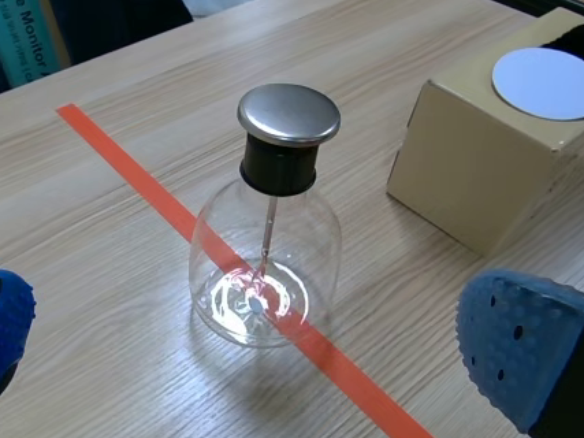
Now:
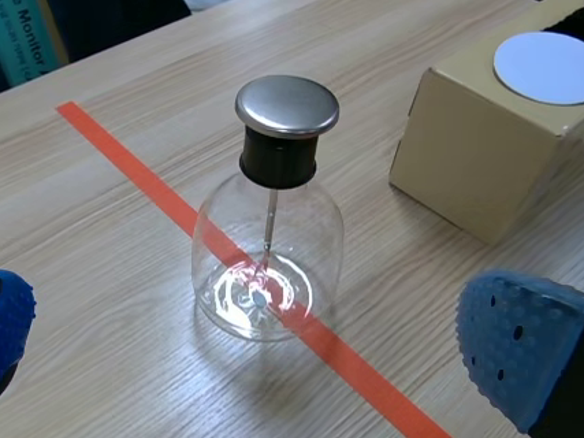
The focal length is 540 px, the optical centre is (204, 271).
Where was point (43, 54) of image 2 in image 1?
[44, 55]
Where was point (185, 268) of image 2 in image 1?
[182, 273]
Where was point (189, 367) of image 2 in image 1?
[184, 372]
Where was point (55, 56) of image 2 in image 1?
[56, 58]
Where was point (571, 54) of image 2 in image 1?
[567, 70]
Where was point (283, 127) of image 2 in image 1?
[285, 135]
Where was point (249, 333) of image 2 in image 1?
[245, 339]
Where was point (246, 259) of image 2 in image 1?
[244, 265]
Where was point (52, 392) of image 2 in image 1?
[47, 393]
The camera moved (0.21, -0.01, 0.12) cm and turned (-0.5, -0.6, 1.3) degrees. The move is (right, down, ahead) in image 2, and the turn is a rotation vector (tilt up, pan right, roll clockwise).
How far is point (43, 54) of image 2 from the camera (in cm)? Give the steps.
In image 1: (44, 55)
Lens distortion: small
With the camera's turn undone = (44, 55) rotated by (0.5, 0.6, -1.3) degrees = (45, 54)
Parallax in x = 45 - 43 = 2 px, too small to triangulate
Estimated depth ≈ 61.5 cm
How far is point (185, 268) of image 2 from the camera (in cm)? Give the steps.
In image 1: (182, 273)
Lens distortion: small
With the camera's turn undone = (182, 273) rotated by (0.5, 0.6, -1.3) degrees = (188, 269)
Parallax in x = 188 - 185 = 3 px, too small to triangulate
Estimated depth ≈ 38.9 cm
